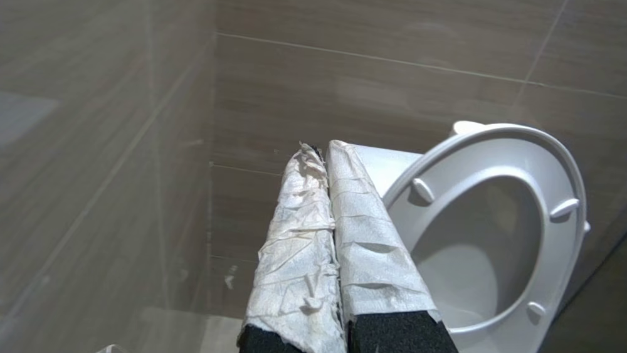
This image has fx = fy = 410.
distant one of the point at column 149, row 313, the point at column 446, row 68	the point at column 446, row 68
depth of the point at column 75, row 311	35cm
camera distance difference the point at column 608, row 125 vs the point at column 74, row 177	54cm
